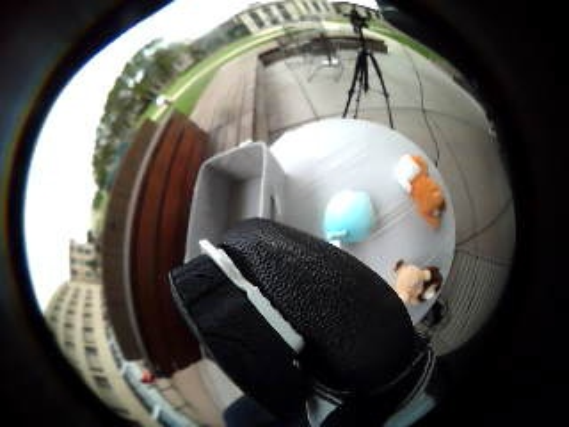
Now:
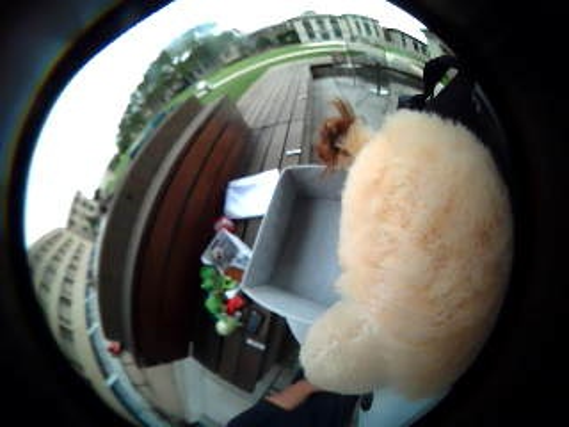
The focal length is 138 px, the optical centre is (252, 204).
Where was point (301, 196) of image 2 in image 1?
[234, 182]
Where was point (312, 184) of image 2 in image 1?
[234, 171]
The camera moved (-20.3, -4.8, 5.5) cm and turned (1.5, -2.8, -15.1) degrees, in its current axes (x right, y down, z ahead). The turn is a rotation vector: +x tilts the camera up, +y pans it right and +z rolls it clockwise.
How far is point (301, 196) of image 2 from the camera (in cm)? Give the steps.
Same point in image 1: (234, 182)
Lens distortion: small
Corrected for the turn = (234, 182) rotated by (-1.5, 2.8, 15.1) degrees = (247, 183)
Disparity in x = 247 - 301 = -54 px
Pixels from centre = 247 - 252 = -5 px
Depth = (focal length * move right - pixels from centre * move ahead) / disparity = (138 * (-20.3) - (-5) * 5.5) / (-54) = (-2801.4 - (-27.5)) / (-54) = -2773.9 / (-54) = 51.4 cm
